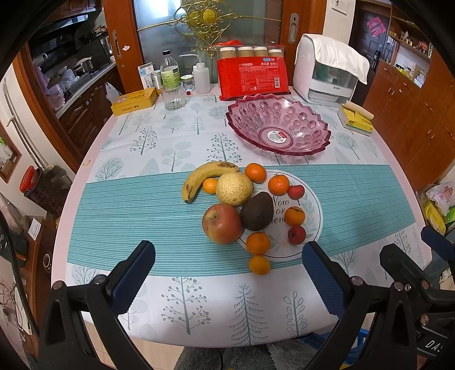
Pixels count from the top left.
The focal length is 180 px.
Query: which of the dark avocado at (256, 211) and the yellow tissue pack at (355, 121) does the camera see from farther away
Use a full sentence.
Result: Looking at the dark avocado at (256, 211) and the yellow tissue pack at (355, 121), the one further back is the yellow tissue pack.
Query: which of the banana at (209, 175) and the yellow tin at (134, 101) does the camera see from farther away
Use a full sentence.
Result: Looking at the banana at (209, 175) and the yellow tin at (134, 101), the one further back is the yellow tin.
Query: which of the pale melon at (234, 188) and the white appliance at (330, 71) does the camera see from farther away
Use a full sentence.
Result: Looking at the pale melon at (234, 188) and the white appliance at (330, 71), the one further back is the white appliance.
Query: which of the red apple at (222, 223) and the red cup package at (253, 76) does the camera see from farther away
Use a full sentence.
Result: Looking at the red apple at (222, 223) and the red cup package at (253, 76), the one further back is the red cup package.
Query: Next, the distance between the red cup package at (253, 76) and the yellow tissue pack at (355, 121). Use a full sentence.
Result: The direct distance between the red cup package at (253, 76) and the yellow tissue pack at (355, 121) works out to 406 mm.
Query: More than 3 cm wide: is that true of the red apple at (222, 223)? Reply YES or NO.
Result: YES
